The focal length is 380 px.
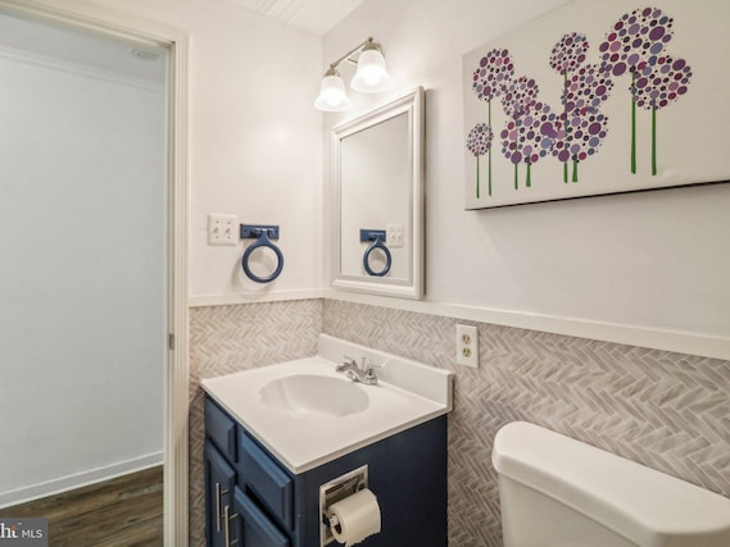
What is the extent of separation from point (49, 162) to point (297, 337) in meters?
1.63

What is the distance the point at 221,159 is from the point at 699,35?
142 cm

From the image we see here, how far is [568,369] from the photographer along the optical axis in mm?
910

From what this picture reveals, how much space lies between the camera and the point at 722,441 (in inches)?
27.6

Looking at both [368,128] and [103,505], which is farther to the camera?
[103,505]

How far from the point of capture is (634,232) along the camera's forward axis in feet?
2.63

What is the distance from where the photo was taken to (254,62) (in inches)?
61.9

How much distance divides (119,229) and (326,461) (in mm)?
1967

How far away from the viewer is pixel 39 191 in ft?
6.52

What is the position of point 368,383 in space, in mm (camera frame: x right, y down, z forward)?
(14, 395, 1367)

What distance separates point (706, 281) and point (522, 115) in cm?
54

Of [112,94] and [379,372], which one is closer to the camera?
[379,372]

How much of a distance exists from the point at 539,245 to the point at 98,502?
2.44 m

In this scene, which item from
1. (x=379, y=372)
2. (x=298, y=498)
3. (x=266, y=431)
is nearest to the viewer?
(x=298, y=498)

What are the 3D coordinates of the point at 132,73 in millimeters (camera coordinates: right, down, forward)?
(-1302, -1123, 2160)

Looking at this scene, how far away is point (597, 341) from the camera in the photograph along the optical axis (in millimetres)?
861

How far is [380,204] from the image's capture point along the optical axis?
144 centimetres

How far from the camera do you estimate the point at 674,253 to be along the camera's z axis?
29.5 inches

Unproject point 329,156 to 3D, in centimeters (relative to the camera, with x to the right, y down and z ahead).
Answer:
(-16, -52, 171)

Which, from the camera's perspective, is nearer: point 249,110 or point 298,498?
point 298,498

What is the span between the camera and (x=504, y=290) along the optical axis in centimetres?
104

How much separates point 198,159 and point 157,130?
1.12 metres

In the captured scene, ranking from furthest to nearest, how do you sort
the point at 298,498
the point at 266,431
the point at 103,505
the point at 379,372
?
the point at 103,505
the point at 379,372
the point at 266,431
the point at 298,498
